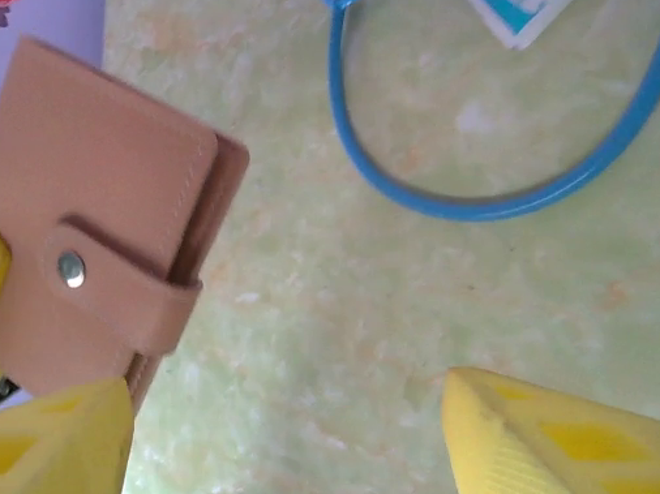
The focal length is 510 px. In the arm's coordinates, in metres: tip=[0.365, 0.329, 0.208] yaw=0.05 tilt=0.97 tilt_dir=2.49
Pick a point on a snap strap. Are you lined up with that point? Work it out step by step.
Snap strap: pixel (103, 275)
Where the gripper would land if lowered straight down: (615, 312)
Gap right in the picture ~ -0.068 m
Gap up in the picture ~ 0.022 m
Picture right, in the arm's axes = (cos(yaw), sin(yaw)) = (cos(0.05), sin(0.05)) = (0.999, 0.050)
Picture up, in the arm's axes = (-sin(yaw), cos(yaw)) = (-0.050, 0.999)
Move = gap right * picture right + gap up * picture up = -0.068 * (0.999, 0.050) + 0.022 * (-0.050, 0.999) = (-0.069, 0.019) m
Target = tip + move = (0.365, 0.329) + (-0.069, 0.019) = (0.296, 0.348) m
Length of the move = sqrt((-0.069)**2 + 0.019**2) = 0.072 m
Lined up (within 0.02 m)? 0.072 >= 0.02, so no
